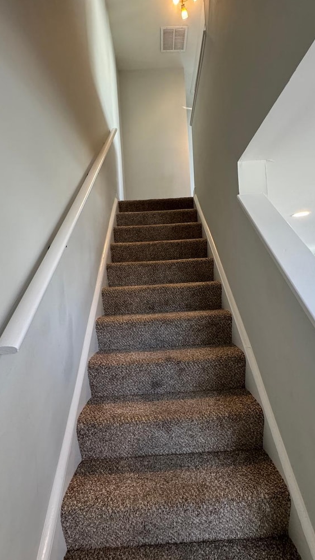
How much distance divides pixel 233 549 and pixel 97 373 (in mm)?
836

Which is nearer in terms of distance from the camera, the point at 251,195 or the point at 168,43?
the point at 251,195

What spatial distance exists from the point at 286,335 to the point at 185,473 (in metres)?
0.63

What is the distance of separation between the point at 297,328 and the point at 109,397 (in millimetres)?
924

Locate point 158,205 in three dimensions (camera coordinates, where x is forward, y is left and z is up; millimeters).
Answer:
(3046, -10, 727)

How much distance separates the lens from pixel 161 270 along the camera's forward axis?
2120 mm

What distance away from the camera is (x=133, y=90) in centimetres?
429

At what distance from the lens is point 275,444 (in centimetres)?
110

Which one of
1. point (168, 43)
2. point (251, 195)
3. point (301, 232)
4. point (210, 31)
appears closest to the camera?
point (251, 195)

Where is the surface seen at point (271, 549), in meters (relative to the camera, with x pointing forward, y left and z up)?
(0.94, -0.36, -0.86)

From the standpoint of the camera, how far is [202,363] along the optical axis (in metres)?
1.44

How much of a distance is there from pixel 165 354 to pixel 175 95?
401 cm

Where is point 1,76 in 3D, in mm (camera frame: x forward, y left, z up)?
(902, 441, 575)

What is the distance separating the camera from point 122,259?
2.35 meters

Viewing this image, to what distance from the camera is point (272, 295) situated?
3.71 feet

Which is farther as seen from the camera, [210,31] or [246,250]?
[210,31]

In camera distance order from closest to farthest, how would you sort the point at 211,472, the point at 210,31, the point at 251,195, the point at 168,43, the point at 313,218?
the point at 211,472, the point at 251,195, the point at 210,31, the point at 313,218, the point at 168,43

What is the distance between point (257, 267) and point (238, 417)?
2.04ft

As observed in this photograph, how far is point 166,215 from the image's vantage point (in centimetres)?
274

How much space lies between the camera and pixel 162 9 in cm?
338

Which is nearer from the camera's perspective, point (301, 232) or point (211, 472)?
point (211, 472)

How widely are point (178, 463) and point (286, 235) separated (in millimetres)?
957

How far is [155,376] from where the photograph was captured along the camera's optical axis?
1439 millimetres
